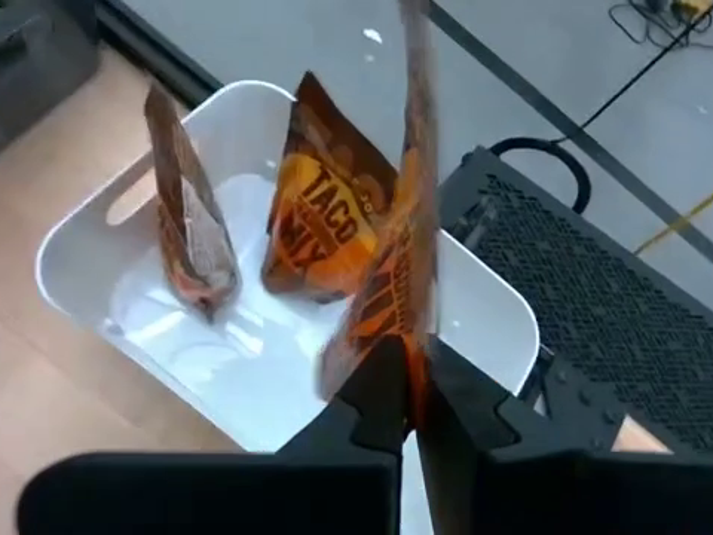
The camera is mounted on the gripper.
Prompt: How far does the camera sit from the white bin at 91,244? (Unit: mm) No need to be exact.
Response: 208

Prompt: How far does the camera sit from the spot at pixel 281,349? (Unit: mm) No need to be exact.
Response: 274

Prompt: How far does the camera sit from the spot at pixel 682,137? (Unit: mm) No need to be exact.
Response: 1643

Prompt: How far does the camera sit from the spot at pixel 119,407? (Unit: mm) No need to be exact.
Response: 247

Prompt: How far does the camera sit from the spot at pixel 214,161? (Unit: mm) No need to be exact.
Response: 261

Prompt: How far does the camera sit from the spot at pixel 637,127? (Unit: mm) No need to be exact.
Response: 1601

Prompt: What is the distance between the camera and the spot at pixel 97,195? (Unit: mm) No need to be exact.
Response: 194

